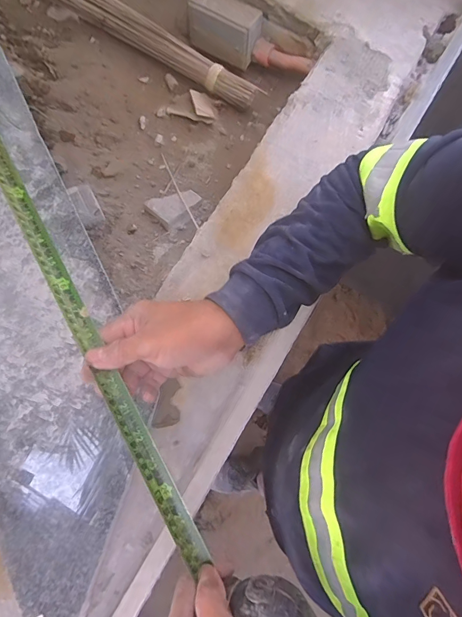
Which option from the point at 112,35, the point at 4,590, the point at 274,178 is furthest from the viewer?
the point at 112,35

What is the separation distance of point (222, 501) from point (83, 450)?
106.5 centimetres

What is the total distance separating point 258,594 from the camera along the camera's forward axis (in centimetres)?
26.2

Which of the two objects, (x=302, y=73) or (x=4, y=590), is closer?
(x=4, y=590)

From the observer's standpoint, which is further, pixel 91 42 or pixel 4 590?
pixel 91 42

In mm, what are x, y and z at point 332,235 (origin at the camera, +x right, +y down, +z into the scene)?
(95, -68, 342)

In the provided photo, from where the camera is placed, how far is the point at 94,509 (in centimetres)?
38.2

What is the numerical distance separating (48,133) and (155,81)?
0.208 metres

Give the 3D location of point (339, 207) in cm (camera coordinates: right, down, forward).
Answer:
(10.1, -9.4, 34.1)

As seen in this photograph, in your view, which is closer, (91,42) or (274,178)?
(274,178)

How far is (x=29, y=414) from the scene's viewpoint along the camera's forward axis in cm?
40.3

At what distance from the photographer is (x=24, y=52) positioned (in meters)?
0.636

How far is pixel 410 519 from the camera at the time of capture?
0.225 m

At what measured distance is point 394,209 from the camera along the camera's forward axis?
31.8cm

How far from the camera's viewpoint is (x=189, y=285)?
1.548ft

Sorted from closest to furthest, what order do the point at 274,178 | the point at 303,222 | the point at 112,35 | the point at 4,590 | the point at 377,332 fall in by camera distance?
the point at 303,222 < the point at 4,590 < the point at 274,178 < the point at 112,35 < the point at 377,332

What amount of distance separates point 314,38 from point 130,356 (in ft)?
1.999

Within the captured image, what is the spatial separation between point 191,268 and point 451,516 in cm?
37.7

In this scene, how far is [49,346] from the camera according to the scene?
0.421 m

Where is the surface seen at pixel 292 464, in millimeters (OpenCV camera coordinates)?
(62, 156, 362)

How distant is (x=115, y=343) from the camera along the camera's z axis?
1.015ft

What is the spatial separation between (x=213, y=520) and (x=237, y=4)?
1.479 m
